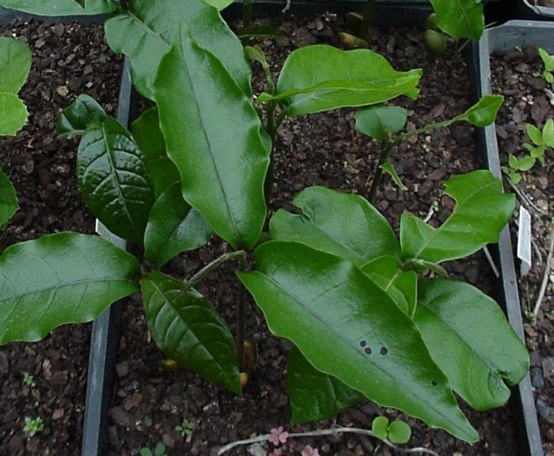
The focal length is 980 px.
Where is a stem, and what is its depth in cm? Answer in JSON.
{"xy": [324, 433], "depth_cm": 58.8}
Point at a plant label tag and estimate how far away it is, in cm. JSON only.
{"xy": [524, 241], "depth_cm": 64.5}
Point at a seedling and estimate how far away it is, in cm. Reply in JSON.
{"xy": [391, 430], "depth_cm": 58.1}
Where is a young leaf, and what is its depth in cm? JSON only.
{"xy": [351, 331], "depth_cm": 44.1}
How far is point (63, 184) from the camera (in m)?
0.679
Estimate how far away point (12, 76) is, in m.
0.626
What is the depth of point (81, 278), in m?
0.486
